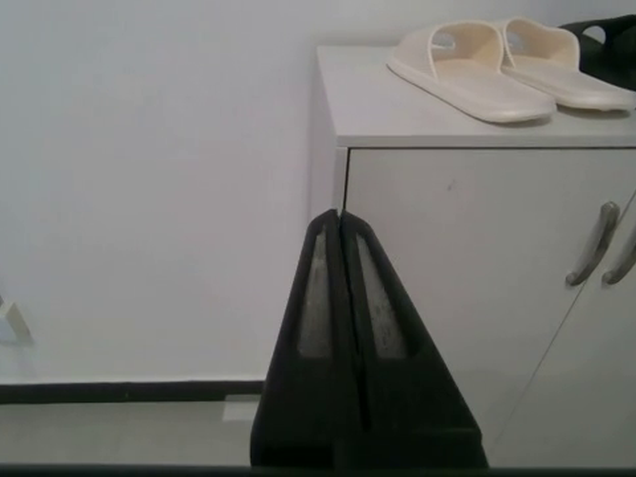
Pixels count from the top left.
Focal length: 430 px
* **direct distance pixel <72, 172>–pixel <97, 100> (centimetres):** 10
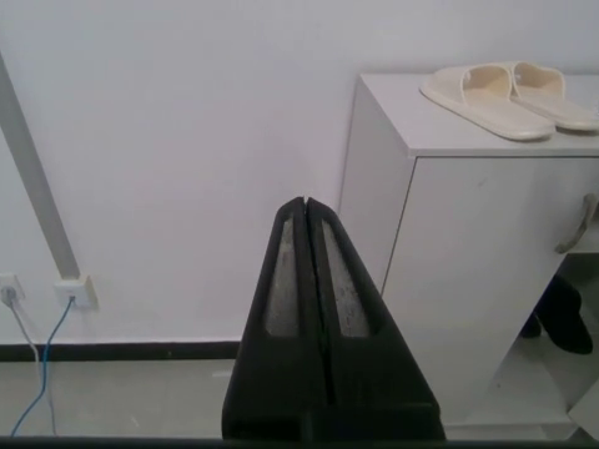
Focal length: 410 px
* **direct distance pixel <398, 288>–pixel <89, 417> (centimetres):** 67
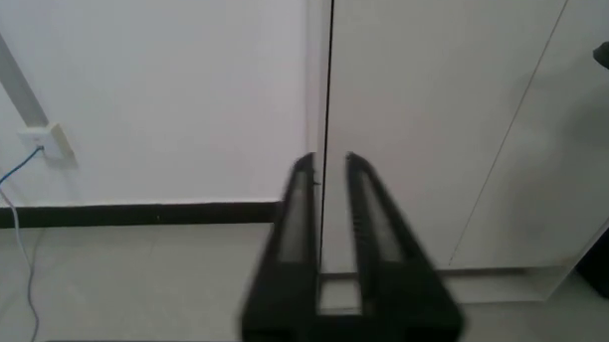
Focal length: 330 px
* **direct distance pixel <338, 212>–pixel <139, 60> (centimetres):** 39
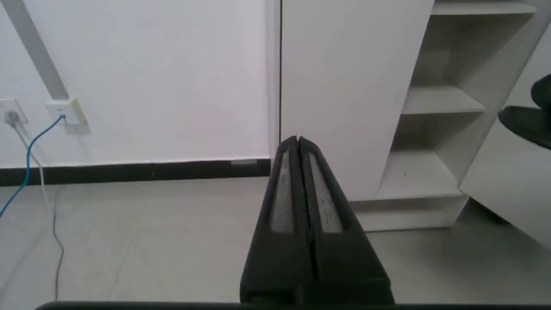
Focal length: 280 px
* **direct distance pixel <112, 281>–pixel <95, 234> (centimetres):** 14
